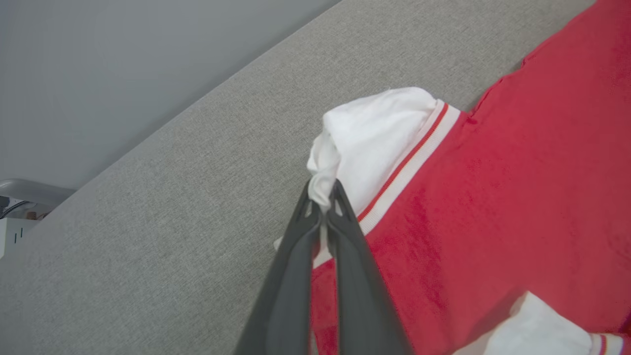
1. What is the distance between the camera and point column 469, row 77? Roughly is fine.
~7 inches
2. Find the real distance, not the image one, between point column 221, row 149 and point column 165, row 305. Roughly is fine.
~4 inches
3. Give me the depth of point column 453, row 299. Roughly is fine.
~5 inches
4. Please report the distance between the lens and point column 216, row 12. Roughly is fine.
~12 inches
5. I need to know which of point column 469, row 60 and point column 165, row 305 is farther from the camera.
point column 469, row 60
